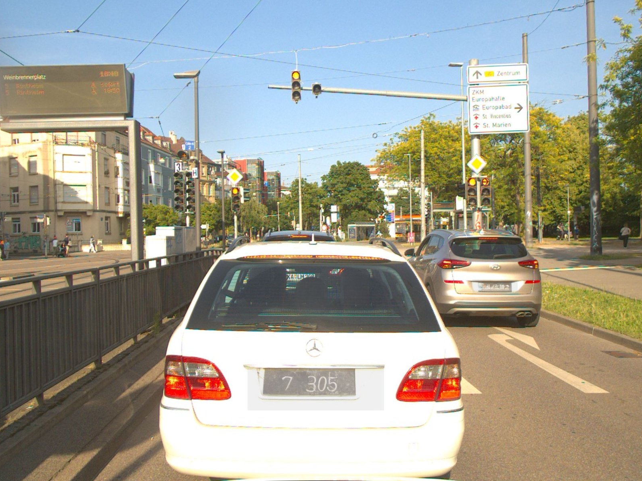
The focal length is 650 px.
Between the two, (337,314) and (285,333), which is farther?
(337,314)

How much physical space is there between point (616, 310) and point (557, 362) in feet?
14.1

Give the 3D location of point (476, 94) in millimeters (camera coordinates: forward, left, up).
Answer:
(19028, -4552, 4091)

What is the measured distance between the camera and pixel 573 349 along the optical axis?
9061 mm

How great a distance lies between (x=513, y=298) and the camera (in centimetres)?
1047

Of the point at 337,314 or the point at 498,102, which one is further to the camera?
the point at 498,102

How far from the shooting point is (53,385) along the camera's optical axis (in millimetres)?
5076

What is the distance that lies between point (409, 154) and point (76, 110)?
57312 mm

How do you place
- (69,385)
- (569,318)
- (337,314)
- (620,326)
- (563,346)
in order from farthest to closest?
(569,318) > (620,326) > (563,346) > (69,385) > (337,314)

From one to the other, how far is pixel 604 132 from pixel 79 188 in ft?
204

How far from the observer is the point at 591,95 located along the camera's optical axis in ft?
98.3

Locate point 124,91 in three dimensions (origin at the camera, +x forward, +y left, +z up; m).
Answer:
(8.40, 2.55, 1.85)

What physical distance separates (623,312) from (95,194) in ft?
235

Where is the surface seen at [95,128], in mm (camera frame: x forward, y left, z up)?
(8334, 2913, 1384)

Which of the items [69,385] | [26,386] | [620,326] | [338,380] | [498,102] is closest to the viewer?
[338,380]

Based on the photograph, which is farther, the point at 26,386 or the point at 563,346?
the point at 563,346

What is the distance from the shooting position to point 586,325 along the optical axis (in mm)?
10776

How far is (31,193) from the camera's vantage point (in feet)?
244

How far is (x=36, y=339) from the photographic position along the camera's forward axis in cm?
481

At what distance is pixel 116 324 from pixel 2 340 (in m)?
2.68

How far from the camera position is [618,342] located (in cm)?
962

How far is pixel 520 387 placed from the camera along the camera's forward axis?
22.2 ft

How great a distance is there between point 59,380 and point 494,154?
4895 cm
